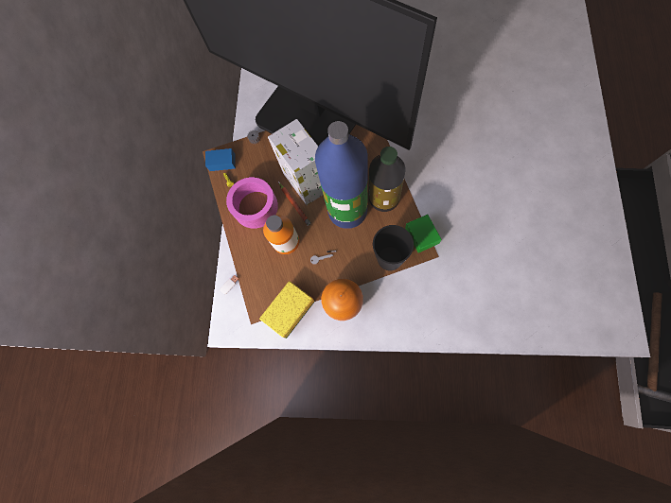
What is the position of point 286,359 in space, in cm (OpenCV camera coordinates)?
(-19.7, 43.5, 160.8)

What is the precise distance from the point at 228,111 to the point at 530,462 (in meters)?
1.760

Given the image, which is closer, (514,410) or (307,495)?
(307,495)

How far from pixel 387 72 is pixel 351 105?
15.6 centimetres

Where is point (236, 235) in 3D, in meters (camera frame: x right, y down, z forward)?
(-0.218, -0.035, 0.882)

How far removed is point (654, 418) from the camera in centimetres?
120.7

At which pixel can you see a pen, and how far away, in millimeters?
(294, 204), 881 millimeters

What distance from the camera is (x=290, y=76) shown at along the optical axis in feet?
2.729

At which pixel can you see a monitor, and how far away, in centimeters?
(314,44), 69.6 centimeters

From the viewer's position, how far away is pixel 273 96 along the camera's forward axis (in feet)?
3.162

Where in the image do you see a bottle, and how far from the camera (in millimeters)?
(386, 180), 736 millimeters

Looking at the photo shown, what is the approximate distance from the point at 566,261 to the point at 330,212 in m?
0.501

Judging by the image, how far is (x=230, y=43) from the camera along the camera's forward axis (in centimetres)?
84.8

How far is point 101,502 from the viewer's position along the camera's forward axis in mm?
1517

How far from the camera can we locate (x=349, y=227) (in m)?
0.860

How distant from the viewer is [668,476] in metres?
1.390

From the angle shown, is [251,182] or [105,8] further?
[105,8]

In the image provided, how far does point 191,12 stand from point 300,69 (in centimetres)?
26.8

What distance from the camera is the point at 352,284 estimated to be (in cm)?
76.9

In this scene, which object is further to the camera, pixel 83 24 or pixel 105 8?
pixel 105 8

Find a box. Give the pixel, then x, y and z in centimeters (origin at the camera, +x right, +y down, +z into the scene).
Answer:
[297, 160], at (-7.0, -17.1, 74.5)
